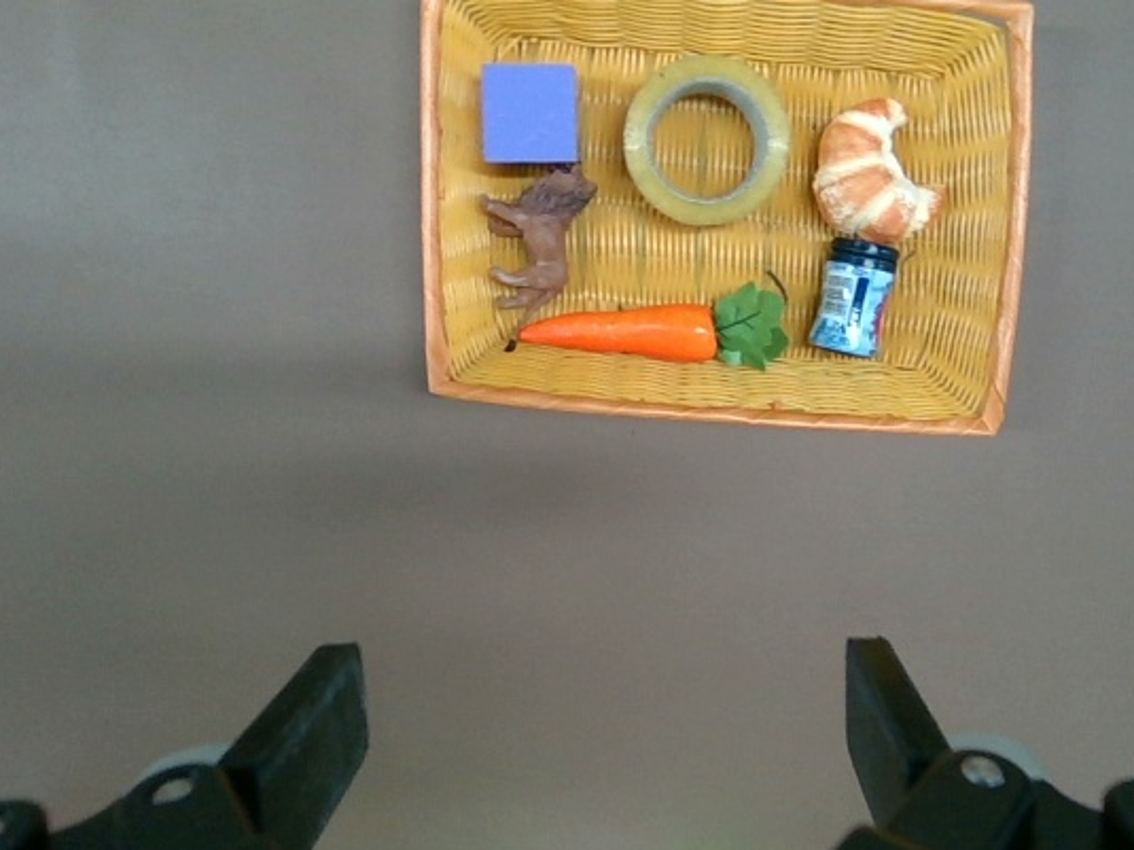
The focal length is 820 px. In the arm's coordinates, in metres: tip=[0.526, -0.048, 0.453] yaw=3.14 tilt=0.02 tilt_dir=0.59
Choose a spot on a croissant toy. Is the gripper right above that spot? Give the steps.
Croissant toy: at (865, 193)
Spot straight below the gripper: (651, 360)
Gap right in the image ≈ 0.147 m
Gap up in the image ≈ 0.115 m
Image right, in the arm's axes = (cos(yaw), sin(yaw)) = (cos(3.14), sin(3.14)) = (-1.000, 0.002)
Image up, in the arm's axes = (-sin(yaw), cos(yaw)) = (-0.002, -1.000)
Move = gap right × image right + gap up × image up = 0.147 × (-1.000, 0.002) + 0.115 × (-0.002, -1.000) = (-0.147, -0.115) m
Target = tip + move = (0.526, -0.048) + (-0.147, -0.115) = (0.379, -0.163) m
Length of the move = √((-0.147)² + (-0.115)²) = 0.187 m
Lined up (within 0.02 m)? 0.187 ≥ 0.02, so no
